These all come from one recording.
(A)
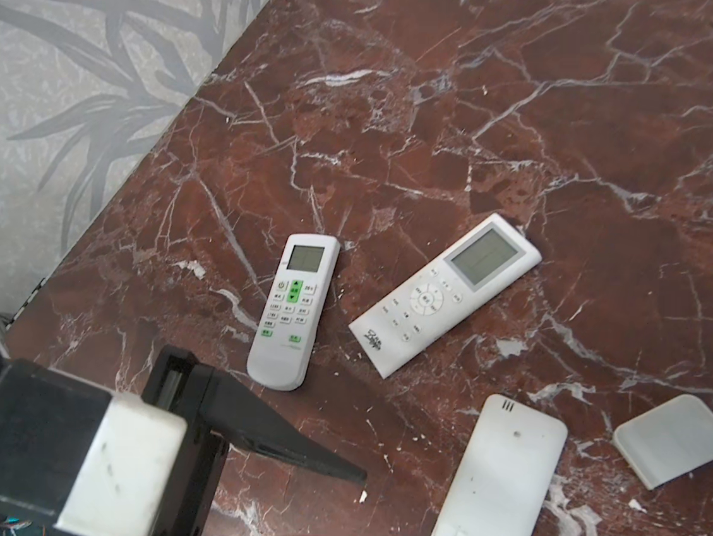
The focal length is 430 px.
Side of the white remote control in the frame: right.
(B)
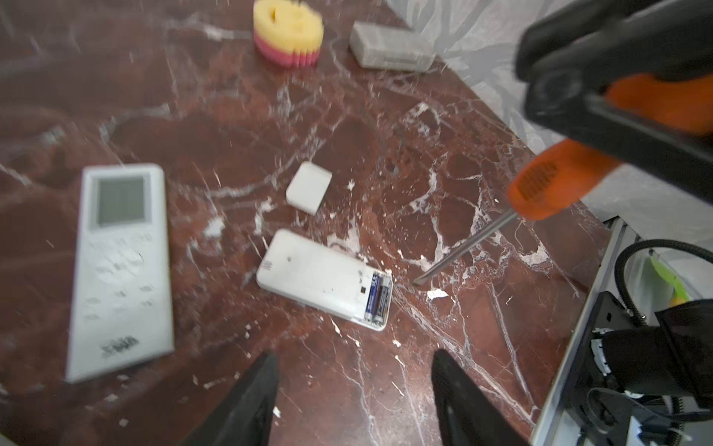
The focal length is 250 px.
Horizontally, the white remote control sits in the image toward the left.
